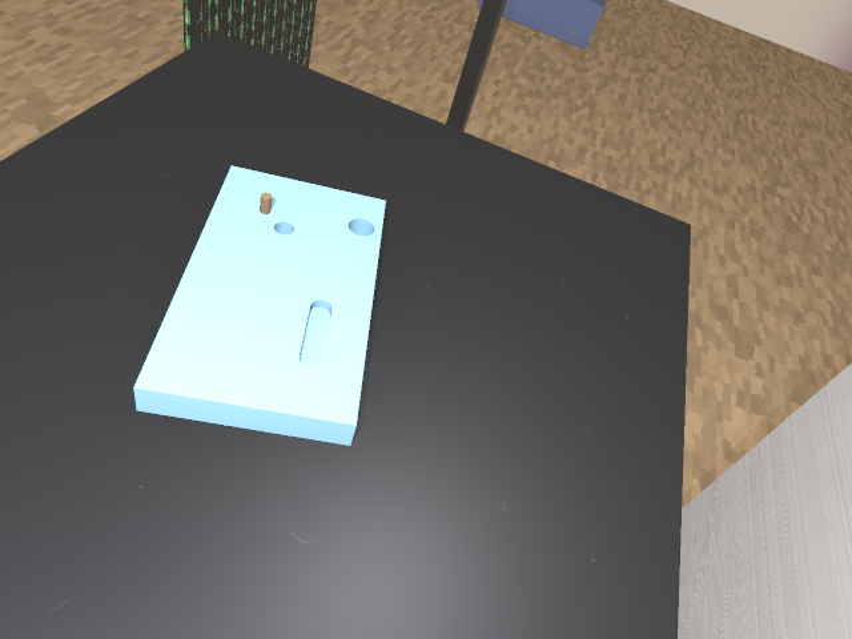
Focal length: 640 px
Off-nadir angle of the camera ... 45°
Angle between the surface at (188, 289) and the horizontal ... 0°
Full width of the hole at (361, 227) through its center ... 0.02 m
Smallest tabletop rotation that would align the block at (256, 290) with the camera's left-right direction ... 88°
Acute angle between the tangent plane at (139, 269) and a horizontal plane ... 0°
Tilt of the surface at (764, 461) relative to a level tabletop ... 90°
